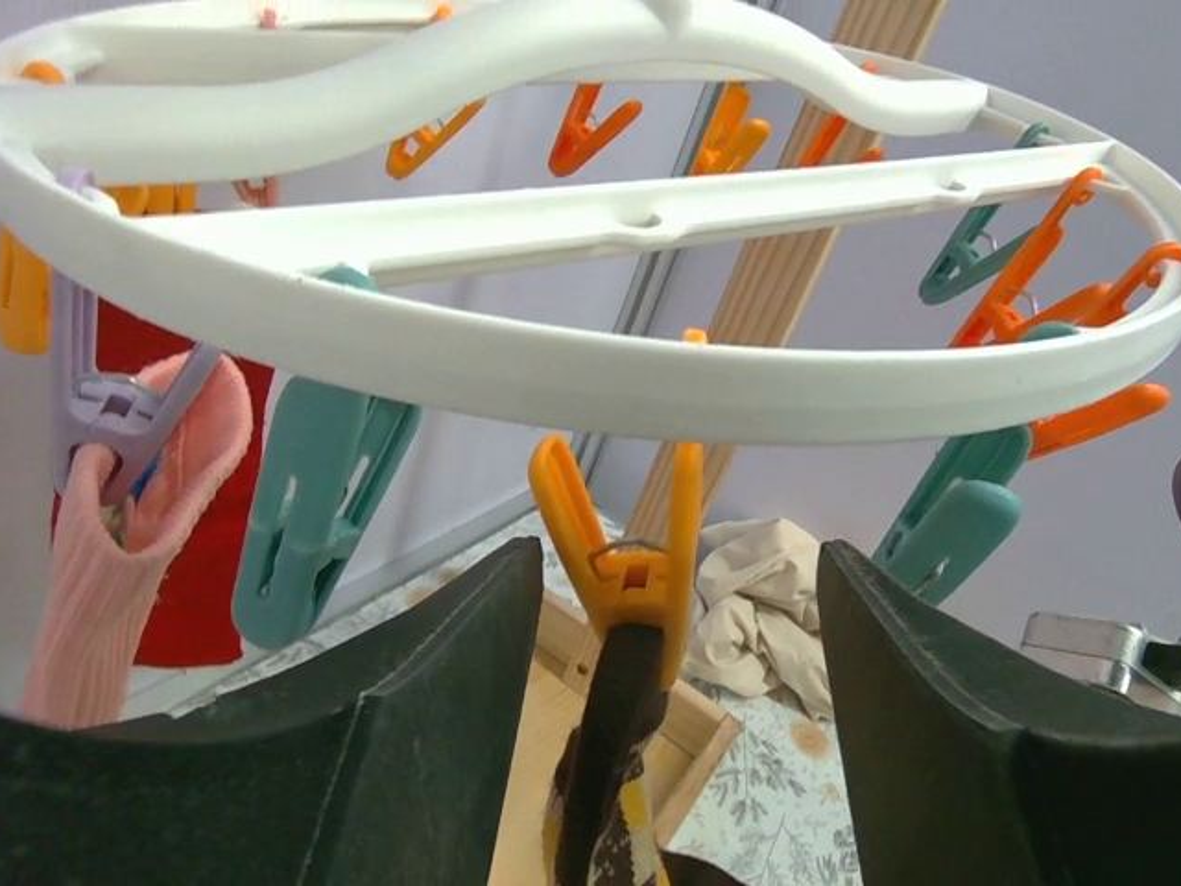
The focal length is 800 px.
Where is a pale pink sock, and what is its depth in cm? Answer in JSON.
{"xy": [104, 573], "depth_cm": 16.8}
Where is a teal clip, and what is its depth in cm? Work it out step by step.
Location: (344, 432)
Edge pixels: (256, 486), (360, 538)
Span in the image = sqrt((360 - 256)^2 + (538 - 486)^2) = 116 px
Real span: about 2.1 cm
Depth = focal length * real span / span in the image = 800 * 2.1 / 116 = 14.5 cm
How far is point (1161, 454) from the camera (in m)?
0.708
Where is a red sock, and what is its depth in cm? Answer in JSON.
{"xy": [190, 637], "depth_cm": 38.3}
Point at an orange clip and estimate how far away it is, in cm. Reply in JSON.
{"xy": [582, 139], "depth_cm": 41.6}
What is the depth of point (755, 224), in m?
0.192
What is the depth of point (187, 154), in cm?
18.3
